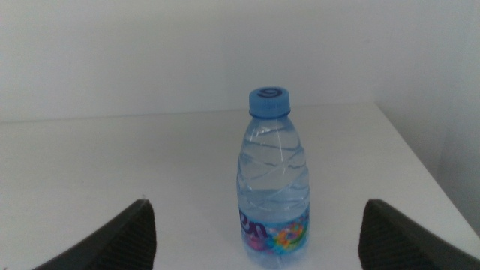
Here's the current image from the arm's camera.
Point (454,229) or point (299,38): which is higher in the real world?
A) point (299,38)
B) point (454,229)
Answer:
A) point (299,38)
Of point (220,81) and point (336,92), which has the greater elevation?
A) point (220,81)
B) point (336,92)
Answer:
A) point (220,81)
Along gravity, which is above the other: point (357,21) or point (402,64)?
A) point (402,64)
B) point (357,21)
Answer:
B) point (357,21)
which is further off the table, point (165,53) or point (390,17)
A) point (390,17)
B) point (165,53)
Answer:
A) point (390,17)
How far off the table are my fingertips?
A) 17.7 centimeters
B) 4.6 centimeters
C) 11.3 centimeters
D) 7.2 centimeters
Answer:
A) 17.7 centimeters
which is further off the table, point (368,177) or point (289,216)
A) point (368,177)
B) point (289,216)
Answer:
B) point (289,216)
